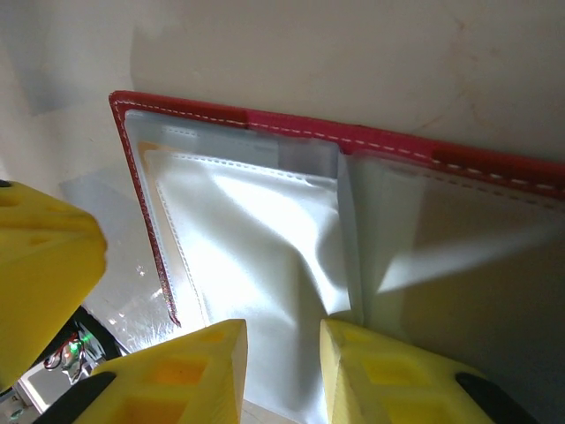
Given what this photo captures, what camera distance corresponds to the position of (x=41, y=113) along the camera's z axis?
0.17m

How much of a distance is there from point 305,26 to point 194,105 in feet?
0.13

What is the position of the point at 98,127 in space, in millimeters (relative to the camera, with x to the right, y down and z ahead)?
(-73, -34, 139)

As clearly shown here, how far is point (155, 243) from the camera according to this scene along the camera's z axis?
5.43 inches

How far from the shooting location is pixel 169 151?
3.89 inches

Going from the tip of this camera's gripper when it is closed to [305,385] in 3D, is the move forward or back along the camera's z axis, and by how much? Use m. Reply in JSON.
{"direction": "forward", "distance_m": 0.018}

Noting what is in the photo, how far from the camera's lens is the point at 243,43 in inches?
2.97

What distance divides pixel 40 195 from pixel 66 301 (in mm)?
42

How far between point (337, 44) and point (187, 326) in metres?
0.14

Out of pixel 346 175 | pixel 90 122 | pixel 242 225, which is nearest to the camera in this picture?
pixel 346 175

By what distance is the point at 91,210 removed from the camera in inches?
7.50

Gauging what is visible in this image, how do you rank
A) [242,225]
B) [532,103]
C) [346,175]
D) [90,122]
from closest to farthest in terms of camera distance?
[532,103] → [346,175] → [242,225] → [90,122]

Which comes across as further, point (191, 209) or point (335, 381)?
point (191, 209)

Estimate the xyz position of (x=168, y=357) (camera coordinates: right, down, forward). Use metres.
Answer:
(-0.023, 0.030, 0.070)

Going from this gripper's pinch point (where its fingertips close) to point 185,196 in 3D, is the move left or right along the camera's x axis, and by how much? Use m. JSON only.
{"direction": "left", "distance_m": 0.030}

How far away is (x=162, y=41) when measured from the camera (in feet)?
0.30

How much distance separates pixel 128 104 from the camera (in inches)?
4.41

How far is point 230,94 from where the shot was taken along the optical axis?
84 mm

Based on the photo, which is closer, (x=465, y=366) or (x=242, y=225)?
(x=465, y=366)

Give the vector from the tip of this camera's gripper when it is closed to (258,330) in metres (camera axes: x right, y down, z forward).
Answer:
(-0.009, 0.005, 0.020)

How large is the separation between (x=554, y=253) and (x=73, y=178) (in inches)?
8.02

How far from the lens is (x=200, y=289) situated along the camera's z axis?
129 millimetres

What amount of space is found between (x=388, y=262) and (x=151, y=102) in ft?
0.27

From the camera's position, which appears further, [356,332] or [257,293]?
[257,293]

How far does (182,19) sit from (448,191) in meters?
0.07

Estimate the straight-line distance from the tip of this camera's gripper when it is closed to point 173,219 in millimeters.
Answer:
54

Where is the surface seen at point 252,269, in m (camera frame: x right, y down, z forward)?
(-0.008, 0.017, 0.101)
